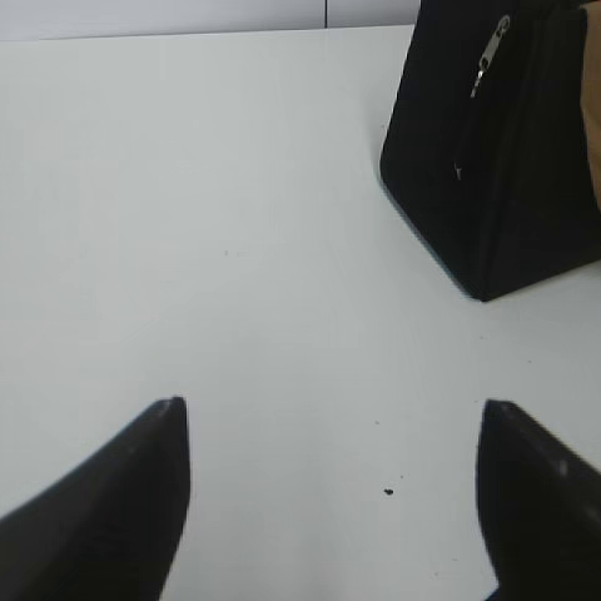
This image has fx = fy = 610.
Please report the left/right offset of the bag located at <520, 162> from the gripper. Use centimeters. Right by 10.6 cm
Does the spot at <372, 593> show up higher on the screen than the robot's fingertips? No
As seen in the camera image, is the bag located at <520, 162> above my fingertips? Yes
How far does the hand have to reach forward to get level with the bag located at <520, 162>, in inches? 9.6 in
